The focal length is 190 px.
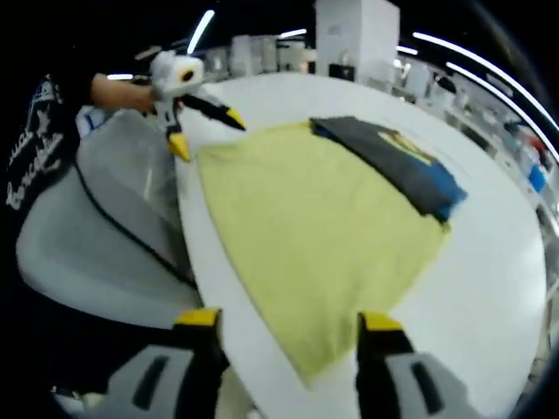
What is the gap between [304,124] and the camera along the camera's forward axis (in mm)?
368

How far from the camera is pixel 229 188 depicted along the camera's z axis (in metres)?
0.23

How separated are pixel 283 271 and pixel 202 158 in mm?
249

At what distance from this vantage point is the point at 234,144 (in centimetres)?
32.5

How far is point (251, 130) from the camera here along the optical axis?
370mm

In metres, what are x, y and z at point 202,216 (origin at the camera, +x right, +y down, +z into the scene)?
(-0.092, 0.008, 0.206)

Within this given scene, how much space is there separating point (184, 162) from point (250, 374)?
0.33 meters

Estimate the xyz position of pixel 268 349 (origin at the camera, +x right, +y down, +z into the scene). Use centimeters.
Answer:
(-0.9, 10.3, 10.9)

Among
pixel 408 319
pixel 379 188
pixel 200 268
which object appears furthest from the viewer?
pixel 379 188

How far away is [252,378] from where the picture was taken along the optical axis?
3.64 inches

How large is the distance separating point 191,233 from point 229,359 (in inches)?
5.36

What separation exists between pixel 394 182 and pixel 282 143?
198 mm

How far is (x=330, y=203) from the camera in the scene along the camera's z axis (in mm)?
208

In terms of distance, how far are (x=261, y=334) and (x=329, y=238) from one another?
0.356 ft

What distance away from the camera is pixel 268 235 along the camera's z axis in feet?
0.59

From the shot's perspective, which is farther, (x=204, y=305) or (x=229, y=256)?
(x=229, y=256)

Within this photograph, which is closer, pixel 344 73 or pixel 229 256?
pixel 229 256

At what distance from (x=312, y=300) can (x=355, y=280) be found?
0.04 m

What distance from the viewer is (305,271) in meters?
0.15

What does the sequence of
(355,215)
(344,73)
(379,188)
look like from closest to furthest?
(355,215) < (379,188) < (344,73)

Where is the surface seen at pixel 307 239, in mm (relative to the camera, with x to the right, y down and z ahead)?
(27, 29, 175)

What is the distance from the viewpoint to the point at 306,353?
10.4cm
